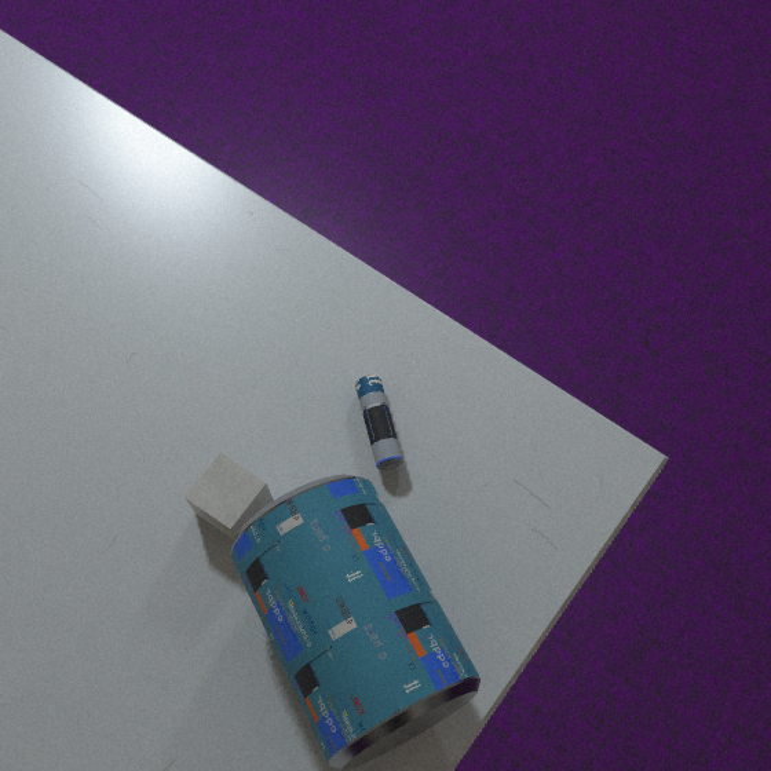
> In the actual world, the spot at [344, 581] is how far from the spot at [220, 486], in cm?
10.2
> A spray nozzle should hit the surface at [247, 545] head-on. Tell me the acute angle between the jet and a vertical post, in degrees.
49
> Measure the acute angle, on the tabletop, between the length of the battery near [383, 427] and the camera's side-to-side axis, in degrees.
76
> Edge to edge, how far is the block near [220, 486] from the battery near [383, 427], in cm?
5.6
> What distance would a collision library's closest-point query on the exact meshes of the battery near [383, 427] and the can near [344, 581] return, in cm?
2.5
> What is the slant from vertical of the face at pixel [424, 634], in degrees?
53
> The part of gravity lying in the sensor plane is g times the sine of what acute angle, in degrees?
26
